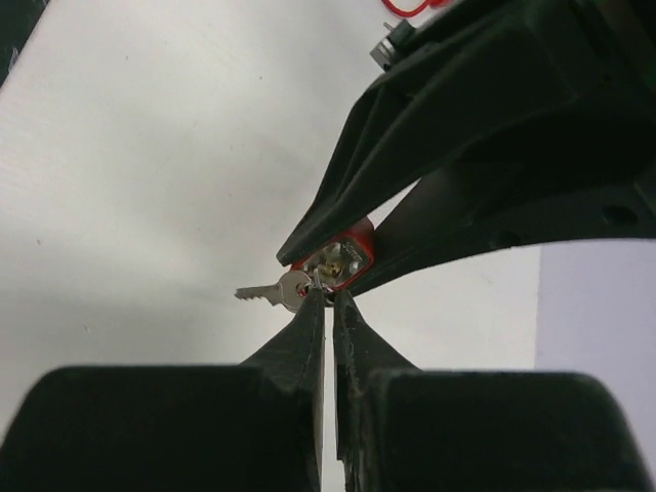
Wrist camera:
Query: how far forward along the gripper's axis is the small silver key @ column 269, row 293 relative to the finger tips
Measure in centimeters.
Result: 0.7 centimeters ahead.
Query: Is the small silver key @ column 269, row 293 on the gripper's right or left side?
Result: Left, as far as I can tell.
